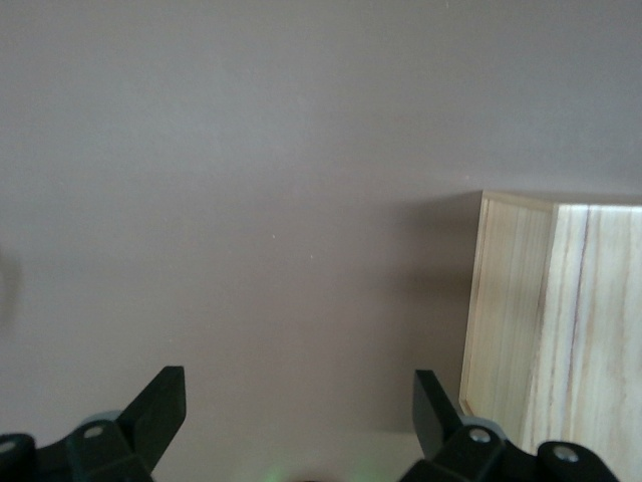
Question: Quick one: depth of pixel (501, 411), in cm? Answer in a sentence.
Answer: Looking through the camera, pixel (501, 411) is about 48 centimetres away.

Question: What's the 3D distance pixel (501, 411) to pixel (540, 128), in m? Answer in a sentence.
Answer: The segment joining pixel (501, 411) and pixel (540, 128) has a length of 0.39 metres.

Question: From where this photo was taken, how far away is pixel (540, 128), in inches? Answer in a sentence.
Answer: In camera coordinates, pixel (540, 128) has a depth of 22 inches.

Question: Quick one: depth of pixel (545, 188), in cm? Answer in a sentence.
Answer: The distance between the lens and pixel (545, 188) is 56 centimetres.

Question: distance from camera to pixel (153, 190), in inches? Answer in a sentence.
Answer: From where the picture was taken, pixel (153, 190) is about 24 inches away.

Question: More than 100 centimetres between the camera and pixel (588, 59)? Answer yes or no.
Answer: no

